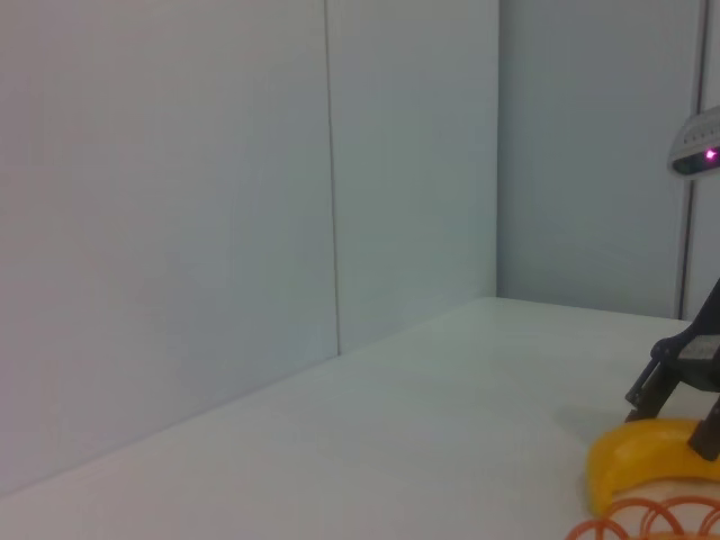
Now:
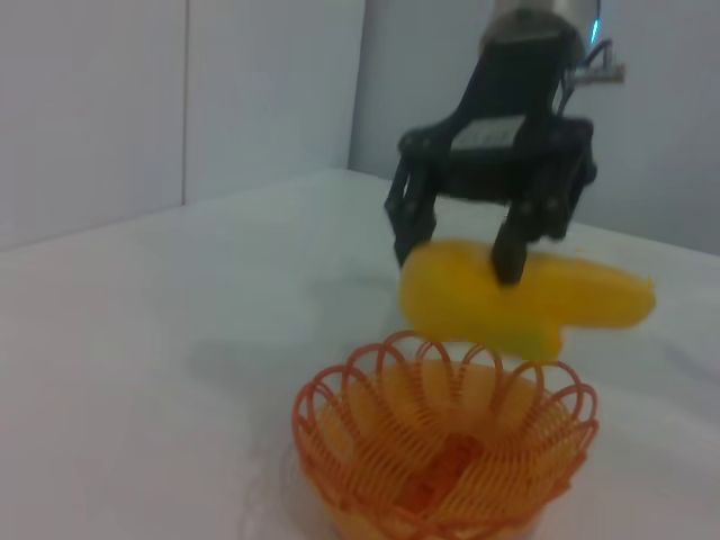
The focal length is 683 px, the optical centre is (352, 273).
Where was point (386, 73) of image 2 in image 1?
[527, 197]
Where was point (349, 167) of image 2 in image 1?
[498, 294]
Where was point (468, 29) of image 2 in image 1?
[611, 143]
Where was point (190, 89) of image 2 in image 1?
[340, 241]
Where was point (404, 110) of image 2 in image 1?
[551, 231]
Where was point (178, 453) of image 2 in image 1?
out of view
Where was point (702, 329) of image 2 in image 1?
out of view
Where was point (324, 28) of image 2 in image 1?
[461, 164]
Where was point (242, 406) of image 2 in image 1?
out of view
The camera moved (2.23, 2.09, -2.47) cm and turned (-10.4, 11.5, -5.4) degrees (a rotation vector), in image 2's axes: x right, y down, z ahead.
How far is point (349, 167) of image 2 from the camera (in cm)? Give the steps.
Match in image 1: (498, 294)
Lens distortion: small
Without the rotation = (498, 294) rotated by (10.4, -11.5, 5.4) degrees = (363, 177)
Disparity in x = 363 - 349 = 14 px
Pixels from centre = 363 - 352 = 11 px
Depth = (focal length * move right - pixels from centre * move ahead) / disparity = (683 * 2.23 - 11 * (-2.47)) / 14 = (1523.09 - (-27.17)) / 14 = 1550.26 / 14 = 110.7 cm
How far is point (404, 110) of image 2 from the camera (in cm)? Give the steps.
Match in image 1: (551, 231)
Lens distortion: small
Without the rotation = (551, 231) rotated by (10.4, -11.5, 5.4) degrees = (420, 120)
Disparity in x = 420 - 404 = 16 px
Pixels from centre = 420 - 352 = 68 px
Depth = (focal length * move right - pixels from centre * move ahead) / disparity = (683 * 2.23 - 68 * (-2.47)) / 16 = (1523.09 - (-167.96)) / 16 = 1691.05 / 16 = 105.7 cm
